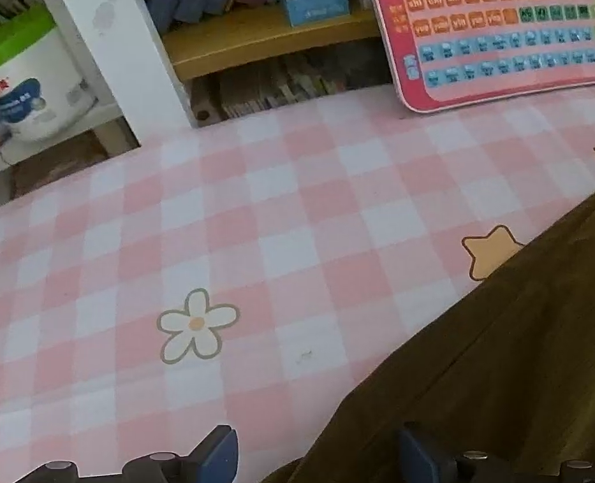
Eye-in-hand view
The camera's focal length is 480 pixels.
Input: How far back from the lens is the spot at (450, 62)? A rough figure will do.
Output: 0.26 m
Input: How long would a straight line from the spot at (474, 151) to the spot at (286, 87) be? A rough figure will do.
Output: 0.15 m
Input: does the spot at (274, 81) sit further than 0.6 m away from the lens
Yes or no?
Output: No
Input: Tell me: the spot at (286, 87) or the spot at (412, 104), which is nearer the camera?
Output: The spot at (412, 104)
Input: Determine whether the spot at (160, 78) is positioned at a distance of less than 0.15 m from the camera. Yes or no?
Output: No
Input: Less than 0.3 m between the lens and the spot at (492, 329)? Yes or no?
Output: Yes
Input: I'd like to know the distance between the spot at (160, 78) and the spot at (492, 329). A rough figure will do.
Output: 0.24 m
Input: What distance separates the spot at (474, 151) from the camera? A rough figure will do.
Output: 0.25 m
